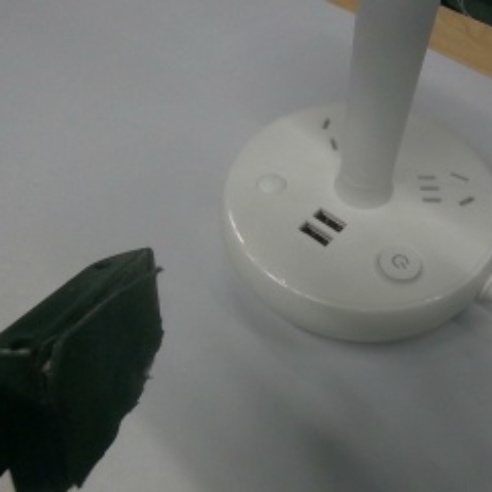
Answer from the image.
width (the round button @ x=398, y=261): 16 millimetres
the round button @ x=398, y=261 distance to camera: 163 millimetres
